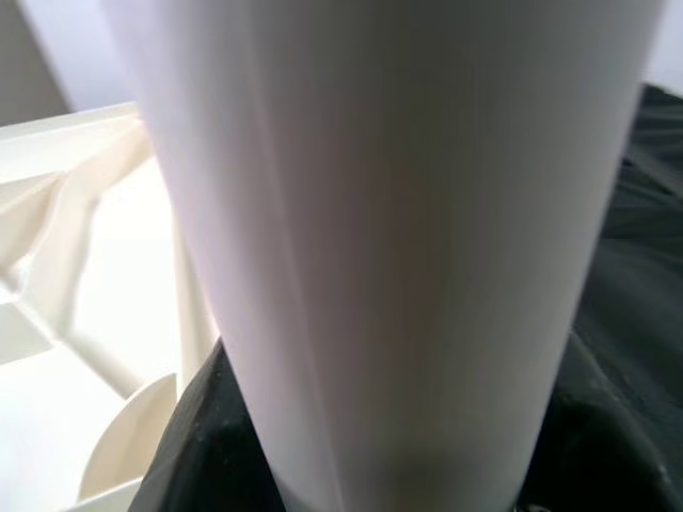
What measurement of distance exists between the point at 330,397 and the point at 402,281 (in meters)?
0.02

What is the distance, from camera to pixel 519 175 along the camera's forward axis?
0.141ft

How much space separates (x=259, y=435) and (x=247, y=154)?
0.131 feet

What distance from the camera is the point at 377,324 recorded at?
0.05 m

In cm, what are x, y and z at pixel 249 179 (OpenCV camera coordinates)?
(-1.0, -0.7, 4.4)

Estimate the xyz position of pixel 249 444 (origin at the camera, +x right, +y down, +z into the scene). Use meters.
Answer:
(-0.013, 0.027, 0.060)

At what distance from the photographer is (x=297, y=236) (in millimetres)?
46

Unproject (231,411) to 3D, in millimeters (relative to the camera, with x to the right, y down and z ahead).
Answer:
(-15, 22, 60)

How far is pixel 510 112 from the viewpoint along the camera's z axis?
40mm

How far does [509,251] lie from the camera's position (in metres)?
0.05

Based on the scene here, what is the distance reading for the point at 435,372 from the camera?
0.05 m

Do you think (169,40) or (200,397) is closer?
(169,40)

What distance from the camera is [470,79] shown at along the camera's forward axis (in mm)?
38

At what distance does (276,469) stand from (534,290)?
0.04 meters

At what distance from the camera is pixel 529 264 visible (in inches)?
1.92

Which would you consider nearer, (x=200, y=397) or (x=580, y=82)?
(x=580, y=82)

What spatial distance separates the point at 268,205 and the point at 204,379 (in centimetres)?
3.4

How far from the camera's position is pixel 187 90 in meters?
0.04
